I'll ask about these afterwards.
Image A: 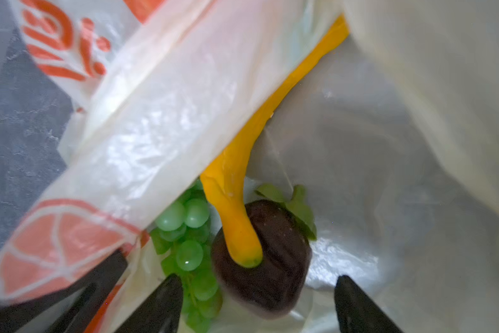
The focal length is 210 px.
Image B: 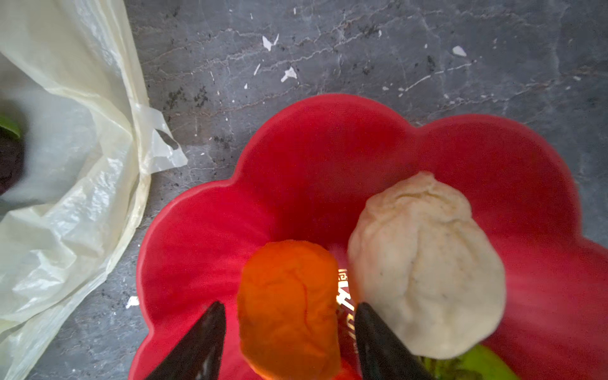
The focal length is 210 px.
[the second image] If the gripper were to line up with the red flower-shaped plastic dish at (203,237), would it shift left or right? left
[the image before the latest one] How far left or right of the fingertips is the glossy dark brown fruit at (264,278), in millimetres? 4 right
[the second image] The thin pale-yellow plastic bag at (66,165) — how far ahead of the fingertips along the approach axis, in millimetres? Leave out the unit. 92
